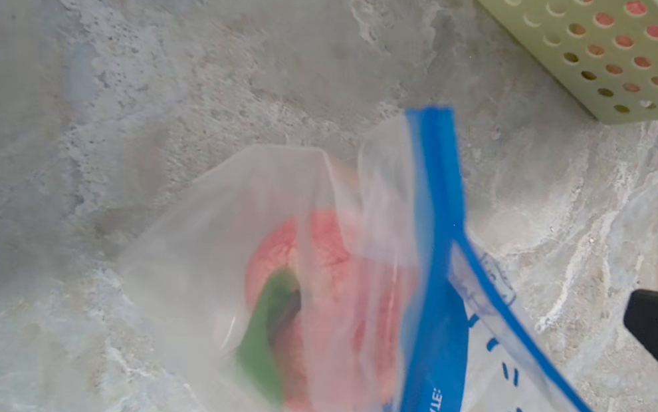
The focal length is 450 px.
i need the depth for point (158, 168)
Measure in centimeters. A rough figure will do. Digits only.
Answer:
18
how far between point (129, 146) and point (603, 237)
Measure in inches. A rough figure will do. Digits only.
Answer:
10
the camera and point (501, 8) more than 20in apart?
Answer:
no
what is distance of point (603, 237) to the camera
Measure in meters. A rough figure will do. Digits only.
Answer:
0.25
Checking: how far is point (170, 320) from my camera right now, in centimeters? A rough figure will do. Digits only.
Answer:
18
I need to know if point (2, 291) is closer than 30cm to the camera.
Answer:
yes
